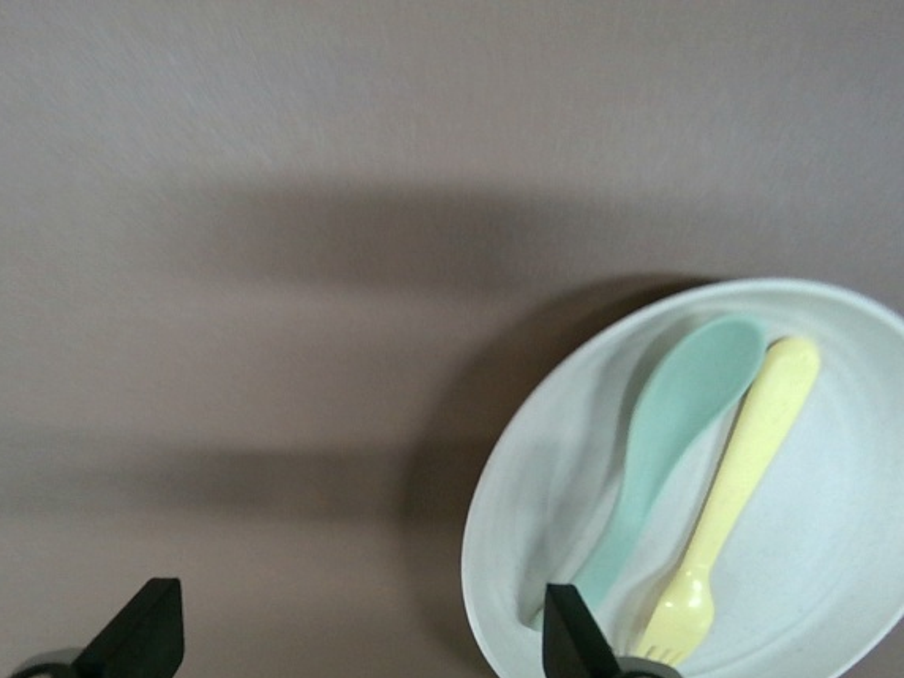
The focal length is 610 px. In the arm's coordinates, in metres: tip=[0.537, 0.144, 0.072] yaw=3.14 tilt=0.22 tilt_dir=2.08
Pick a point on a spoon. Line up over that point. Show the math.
Spoon: at (658, 443)
Spot straight below the gripper: (354, 492)
Gap right in the image ≈ 0.115 m
Gap up in the image ≈ 0.018 m
Image right, in the arm's axes = (cos(yaw), sin(yaw)) = (cos(3.14), sin(3.14)) = (-1.000, 0.002)
Image up, in the arm's axes = (-sin(yaw), cos(yaw)) = (-0.002, -1.000)
Move = gap right × image right + gap up × image up = 0.115 × (-1.000, 0.002) + 0.018 × (-0.002, -1.000) = (-0.115, -0.018) m
New position = tip + move = (0.537, 0.144) + (-0.115, -0.018) = (0.422, 0.126) m
Length of the move = √((-0.115)² + (-0.018)²) = 0.116 m
Lined up to begin with (within 0.02 m)? 0.116 ≥ 0.02, so no
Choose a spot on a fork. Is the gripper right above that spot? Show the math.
Fork: at (721, 506)
Spot straight below the gripper: (354, 492)
Gap right in the image ≈ 0.149 m
Gap up in the image ≈ -0.015 m
Image right, in the arm's axes = (cos(yaw), sin(yaw)) = (cos(3.14), sin(3.14)) = (-1.000, 0.002)
Image up, in the arm's axes = (-sin(yaw), cos(yaw)) = (-0.002, -1.000)
Move = gap right × image right + gap up × image up = 0.149 × (-1.000, 0.002) + (-0.015) × (-0.002, -1.000) = (-0.149, 0.015) m
New position = tip + move = (0.537, 0.144) + (-0.149, 0.015) = (0.388, 0.159) m
Length of the move = √((-0.149)² + 0.015²) = 0.150 m
Lined up (within 0.02 m)? 0.150 ≥ 0.02, so no
